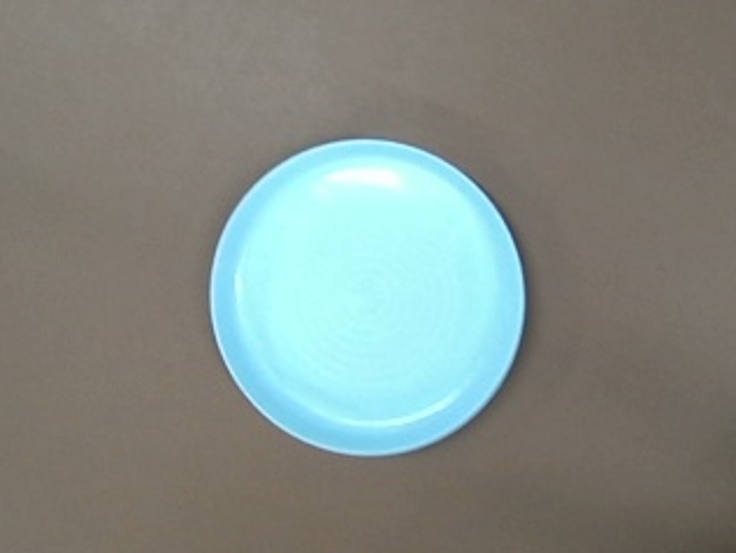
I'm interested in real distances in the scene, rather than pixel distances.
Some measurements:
**Measure the straight-line distance from the spot at (602, 191) to the spot at (363, 22).**
6.8 inches

**What's the length of the vector from the spot at (470, 491) to the spot at (648, 317)?**
5.9 inches

**What depth does the camera see the spot at (618, 412) at?**
21.0 inches

**Given 9 inches, is the spot at (119, 363) nearer the camera than that?**
No

**How far does the camera sit from the spot at (602, 191)?**
20.7 inches

**How far is the spot at (182, 449) to the spot at (618, 412)?**
10.7 inches

**Checking: how far is the spot at (182, 449) from my camera right now?**
22.5 inches

**The spot at (648, 317): more than 12 inches from the lens or not?**
Yes

